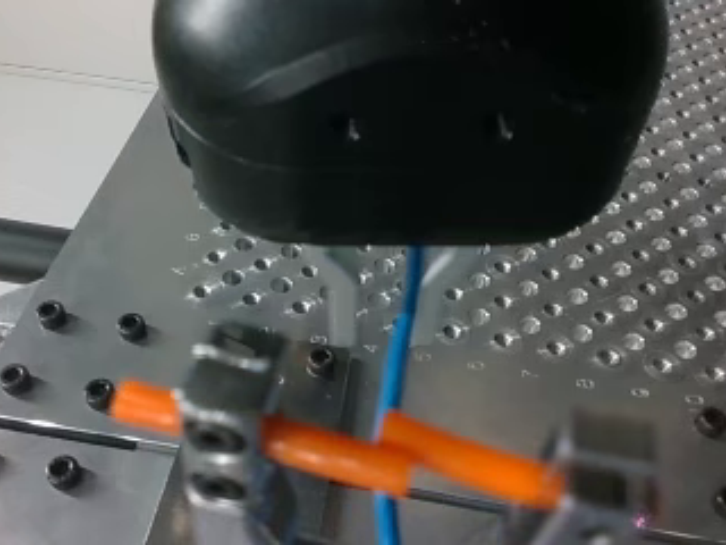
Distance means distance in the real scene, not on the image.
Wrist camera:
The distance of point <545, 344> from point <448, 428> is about 58 millimeters.
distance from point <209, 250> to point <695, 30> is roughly 363 millimeters
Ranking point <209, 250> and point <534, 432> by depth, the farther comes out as point <209, 250>.
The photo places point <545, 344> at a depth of 272 millimeters.
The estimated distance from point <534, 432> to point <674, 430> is 51 millimeters.
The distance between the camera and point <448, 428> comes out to 242 millimeters.
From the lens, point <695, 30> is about 465 millimeters away.
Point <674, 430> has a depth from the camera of 251 millimeters.
